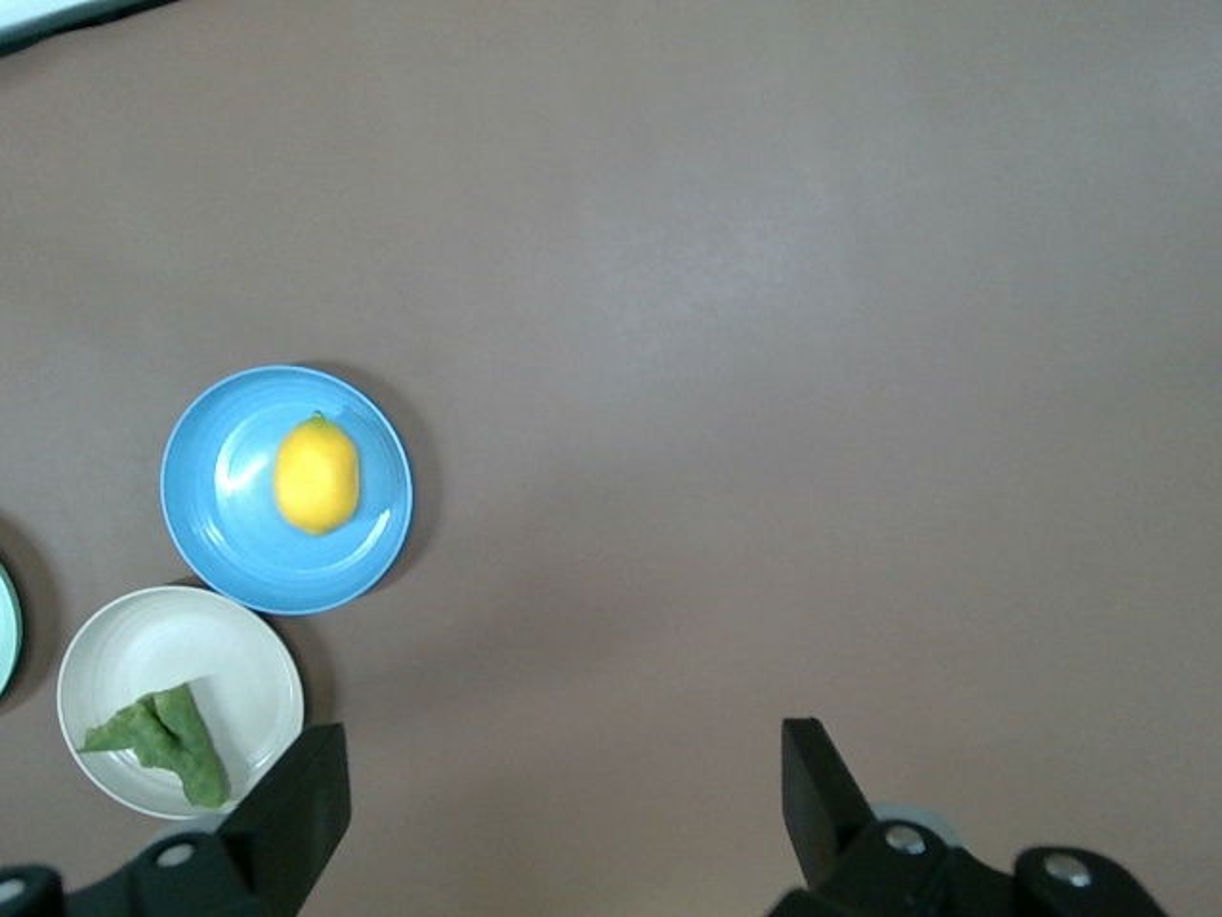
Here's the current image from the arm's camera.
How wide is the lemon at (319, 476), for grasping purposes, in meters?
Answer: I'd say 0.059 meters.
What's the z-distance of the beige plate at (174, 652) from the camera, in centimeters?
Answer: It's about 61.2 centimeters away.
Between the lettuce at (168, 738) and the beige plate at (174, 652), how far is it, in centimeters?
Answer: Roughly 6.8 centimeters in a straight line.
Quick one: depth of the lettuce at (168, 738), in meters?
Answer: It's about 0.590 meters away.
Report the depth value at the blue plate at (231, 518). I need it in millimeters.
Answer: Estimated at 596 millimeters.
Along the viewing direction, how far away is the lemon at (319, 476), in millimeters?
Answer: Somewhere near 540 millimeters.
